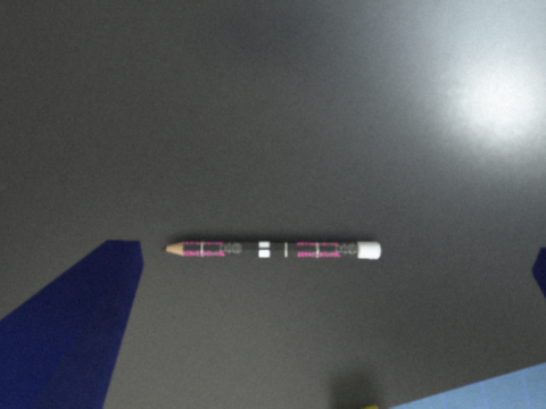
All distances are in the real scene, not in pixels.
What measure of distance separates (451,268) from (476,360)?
8.8cm

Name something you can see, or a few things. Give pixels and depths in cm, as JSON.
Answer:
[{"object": "pencil", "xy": [276, 249], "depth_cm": 25.0}]

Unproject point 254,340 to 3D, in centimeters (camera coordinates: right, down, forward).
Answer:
(-1.3, 9.1, 29.8)

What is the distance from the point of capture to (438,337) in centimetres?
29.7

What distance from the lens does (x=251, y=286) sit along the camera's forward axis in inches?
10.80

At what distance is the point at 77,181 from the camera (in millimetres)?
237

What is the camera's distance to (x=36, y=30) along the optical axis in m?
0.198

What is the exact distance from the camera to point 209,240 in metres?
0.256

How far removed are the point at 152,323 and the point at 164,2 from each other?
19.4cm

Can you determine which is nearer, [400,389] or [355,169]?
[355,169]

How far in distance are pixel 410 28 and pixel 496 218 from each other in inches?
4.66

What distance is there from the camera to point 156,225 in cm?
25.1

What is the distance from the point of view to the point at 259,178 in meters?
0.236

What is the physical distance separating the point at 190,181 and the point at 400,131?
111 mm

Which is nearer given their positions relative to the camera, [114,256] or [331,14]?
[114,256]

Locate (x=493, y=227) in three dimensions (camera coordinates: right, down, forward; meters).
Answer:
(0.124, 0.013, 0.252)

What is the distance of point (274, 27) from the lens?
7.78 inches

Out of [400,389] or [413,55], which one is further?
[400,389]
